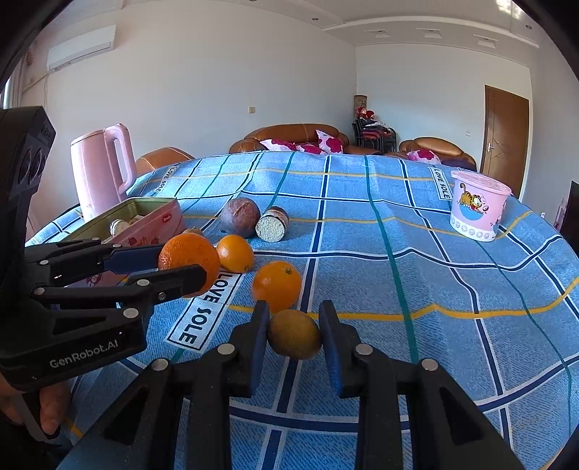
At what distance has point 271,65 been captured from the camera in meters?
2.27

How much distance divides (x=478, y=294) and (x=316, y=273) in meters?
0.16

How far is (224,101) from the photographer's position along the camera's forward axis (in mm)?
2130

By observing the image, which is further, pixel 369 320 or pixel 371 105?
pixel 371 105

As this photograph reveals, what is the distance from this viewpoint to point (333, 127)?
11.166ft

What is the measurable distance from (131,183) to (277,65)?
310.3cm

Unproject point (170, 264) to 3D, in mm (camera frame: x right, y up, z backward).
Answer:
(-82, -10, -134)

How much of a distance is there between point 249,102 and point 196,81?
30.56 inches

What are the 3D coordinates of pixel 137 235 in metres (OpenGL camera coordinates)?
(-0.181, 0.016, -0.215)

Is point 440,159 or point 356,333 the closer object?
point 356,333

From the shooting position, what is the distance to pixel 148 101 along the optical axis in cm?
153.8

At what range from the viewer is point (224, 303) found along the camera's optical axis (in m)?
0.17

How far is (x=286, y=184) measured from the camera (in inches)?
15.12

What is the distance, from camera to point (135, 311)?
2.81 inches

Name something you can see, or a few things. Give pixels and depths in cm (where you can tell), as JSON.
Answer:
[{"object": "pink kettle", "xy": [101, 170]}, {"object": "small yellow-orange fruit", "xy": [294, 334], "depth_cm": 9.8}]

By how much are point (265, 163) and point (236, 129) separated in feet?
8.02

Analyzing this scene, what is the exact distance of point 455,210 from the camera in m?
0.26

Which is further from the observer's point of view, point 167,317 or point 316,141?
point 316,141
